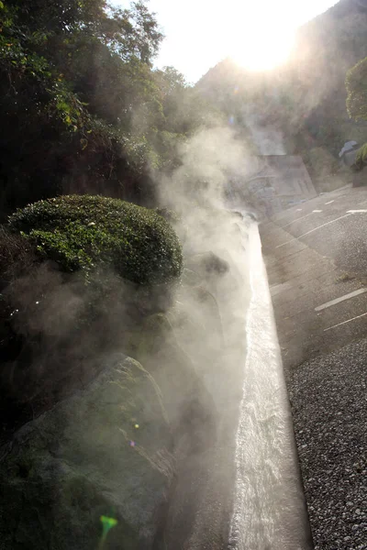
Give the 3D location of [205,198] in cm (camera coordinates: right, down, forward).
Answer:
(85, -291, 1423)

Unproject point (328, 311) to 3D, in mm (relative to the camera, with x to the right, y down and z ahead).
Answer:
(1905, 478, 4941)

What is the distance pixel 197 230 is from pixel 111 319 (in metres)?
6.01

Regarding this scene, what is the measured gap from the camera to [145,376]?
2939 mm

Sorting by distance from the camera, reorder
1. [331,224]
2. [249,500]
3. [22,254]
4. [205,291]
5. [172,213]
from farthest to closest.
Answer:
1. [331,224]
2. [172,213]
3. [205,291]
4. [22,254]
5. [249,500]

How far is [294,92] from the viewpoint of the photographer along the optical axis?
155ft

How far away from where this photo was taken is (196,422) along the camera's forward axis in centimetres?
343

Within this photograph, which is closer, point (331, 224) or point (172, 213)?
point (172, 213)

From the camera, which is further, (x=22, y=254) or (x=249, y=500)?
(x=22, y=254)

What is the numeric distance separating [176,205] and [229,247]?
71.2 inches

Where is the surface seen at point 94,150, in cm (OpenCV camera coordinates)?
(-165, -232, 700)

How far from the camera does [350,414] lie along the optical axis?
9.44ft

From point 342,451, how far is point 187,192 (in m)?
9.61

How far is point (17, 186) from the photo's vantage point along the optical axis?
6.23 meters

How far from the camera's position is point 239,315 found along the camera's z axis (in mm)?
6199

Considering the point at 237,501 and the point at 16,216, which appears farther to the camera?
the point at 16,216

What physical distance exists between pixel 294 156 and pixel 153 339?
127 ft

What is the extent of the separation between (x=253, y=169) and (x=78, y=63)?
2581 cm

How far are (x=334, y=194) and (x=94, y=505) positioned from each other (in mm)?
20505

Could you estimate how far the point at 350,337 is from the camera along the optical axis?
3994 mm

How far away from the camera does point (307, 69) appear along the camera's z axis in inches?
1969

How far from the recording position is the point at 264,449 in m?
3.03

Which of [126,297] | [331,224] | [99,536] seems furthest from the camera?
[331,224]
